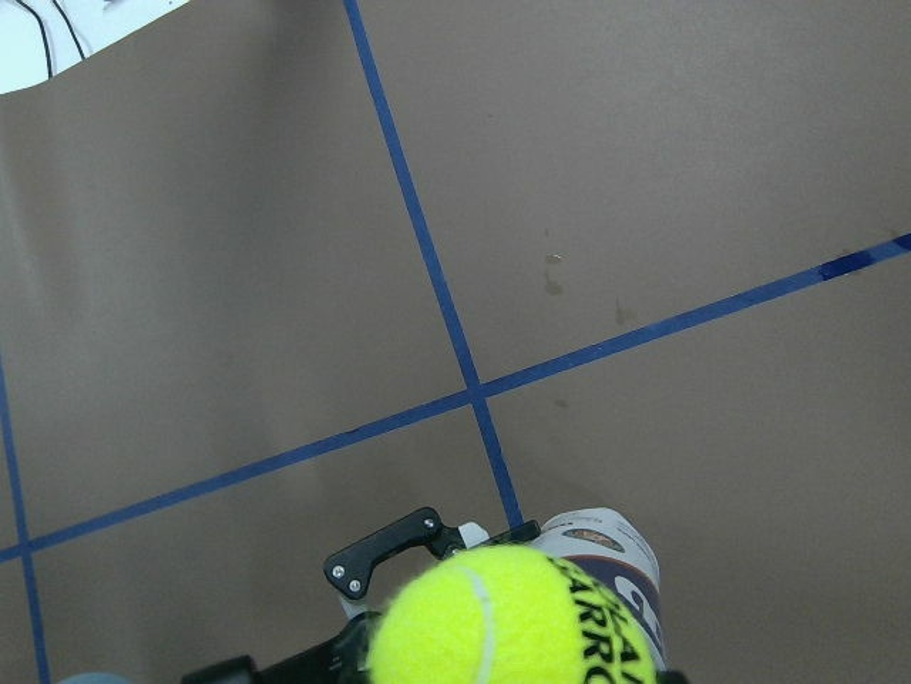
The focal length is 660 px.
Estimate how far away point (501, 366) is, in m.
0.45
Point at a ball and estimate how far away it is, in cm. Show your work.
Pixel: (501, 613)
Opposite edges: (385, 614), (631, 614)
Size in pixels = 631 - 385 = 246 px
Physical size ≈ 5.2 cm
Distance = focal length × physical size / size in pixels = 660 × 5.2 / 246 = 14.0 cm
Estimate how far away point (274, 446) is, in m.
0.49
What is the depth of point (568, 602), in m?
0.13
